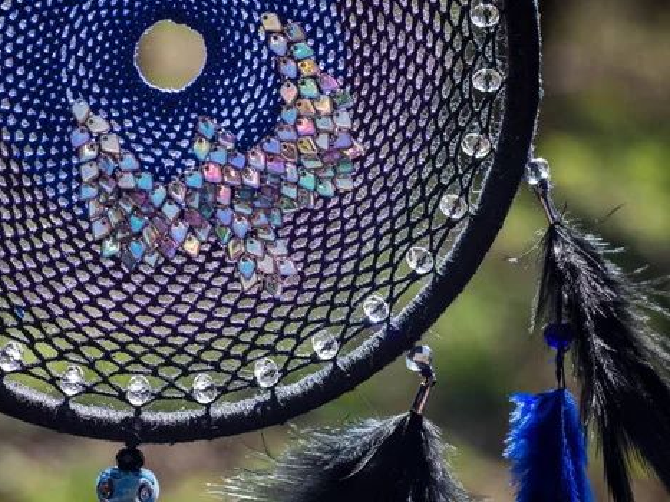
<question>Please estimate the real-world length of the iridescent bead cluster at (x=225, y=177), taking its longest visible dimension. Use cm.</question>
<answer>7.8 centimeters</answer>
